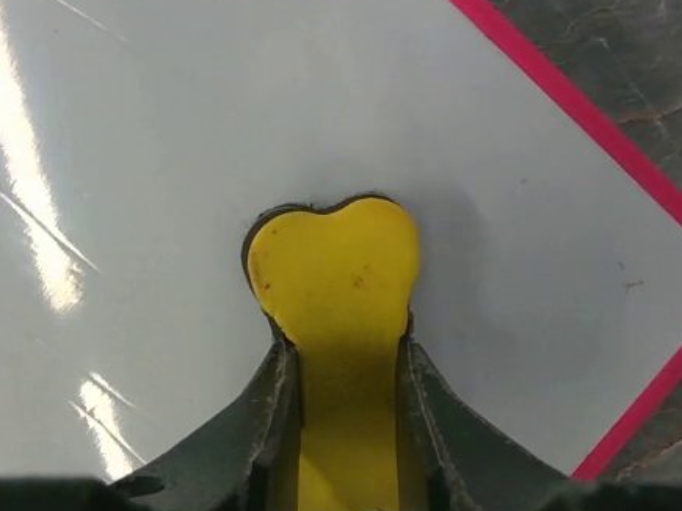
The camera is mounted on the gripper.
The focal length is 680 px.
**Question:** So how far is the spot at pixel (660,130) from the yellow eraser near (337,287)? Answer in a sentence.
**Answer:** I'd say 13.3 centimeters.

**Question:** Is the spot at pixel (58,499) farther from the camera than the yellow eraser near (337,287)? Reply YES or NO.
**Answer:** NO.

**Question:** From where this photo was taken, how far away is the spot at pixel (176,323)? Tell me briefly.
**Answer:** 15.9 centimeters.

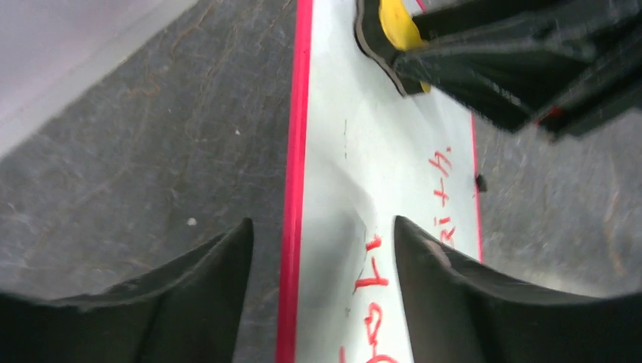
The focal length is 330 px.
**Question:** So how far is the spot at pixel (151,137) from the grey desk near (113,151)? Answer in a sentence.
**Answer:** I'd say 3.3 centimeters.

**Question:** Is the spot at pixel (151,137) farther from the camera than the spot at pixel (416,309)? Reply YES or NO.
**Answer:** YES.

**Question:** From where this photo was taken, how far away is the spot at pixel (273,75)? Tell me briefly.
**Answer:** 35.4 centimeters.

